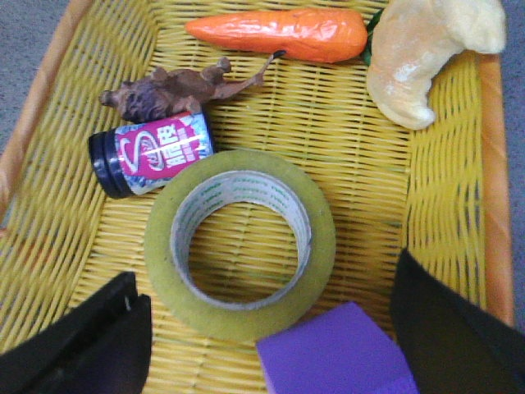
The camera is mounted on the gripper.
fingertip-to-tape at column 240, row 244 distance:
168 millimeters
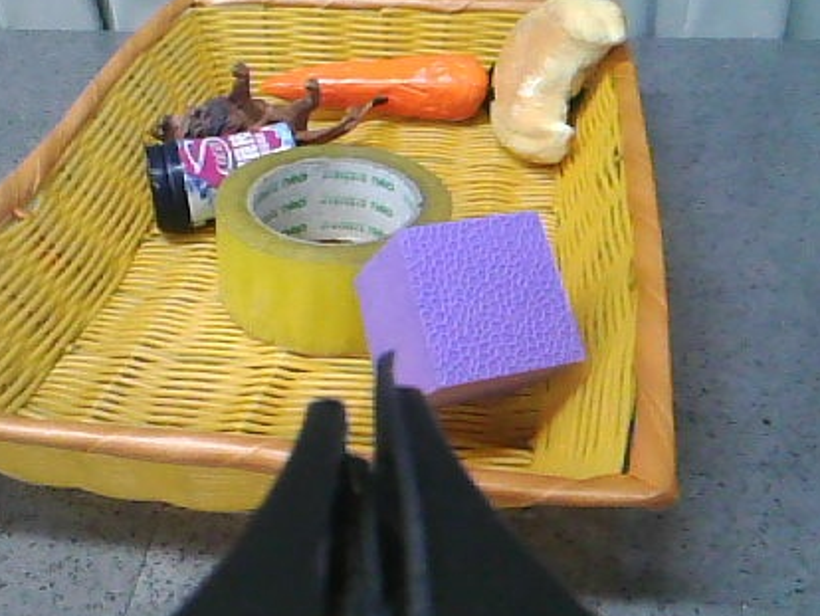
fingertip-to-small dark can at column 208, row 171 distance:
394 millimeters
